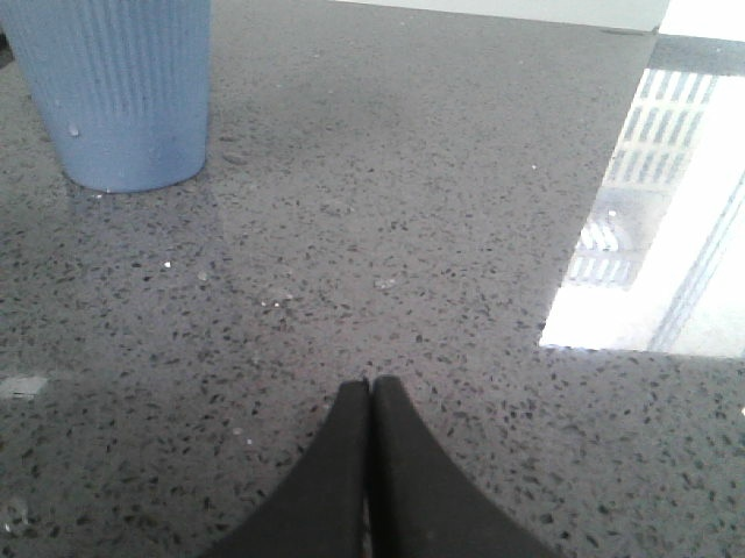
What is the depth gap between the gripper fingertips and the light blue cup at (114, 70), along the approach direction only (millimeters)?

106

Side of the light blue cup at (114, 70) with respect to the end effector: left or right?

left

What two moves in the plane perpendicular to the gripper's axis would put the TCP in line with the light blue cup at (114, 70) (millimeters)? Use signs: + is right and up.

[-87, 65]

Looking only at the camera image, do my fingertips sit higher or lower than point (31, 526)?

higher

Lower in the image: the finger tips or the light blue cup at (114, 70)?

the finger tips

